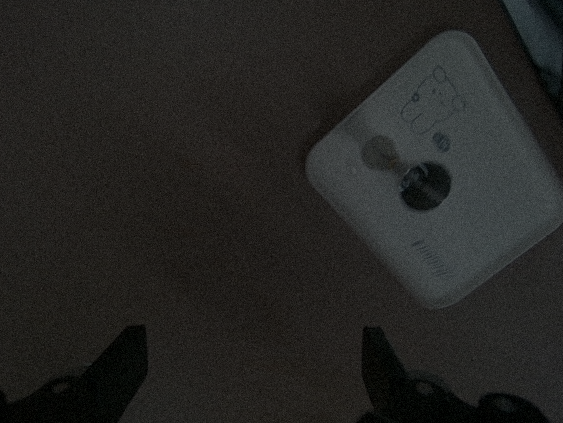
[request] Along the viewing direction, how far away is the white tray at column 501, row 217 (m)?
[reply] around 0.479 metres
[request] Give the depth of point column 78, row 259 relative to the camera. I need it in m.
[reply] around 0.432 metres
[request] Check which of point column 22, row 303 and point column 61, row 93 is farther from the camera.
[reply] point column 22, row 303
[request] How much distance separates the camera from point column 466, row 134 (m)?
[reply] around 0.426 metres
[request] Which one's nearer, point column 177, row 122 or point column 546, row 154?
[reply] point column 177, row 122
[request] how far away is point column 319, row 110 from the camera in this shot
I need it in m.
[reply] around 0.396 metres
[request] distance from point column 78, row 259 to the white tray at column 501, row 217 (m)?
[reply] around 0.535 metres
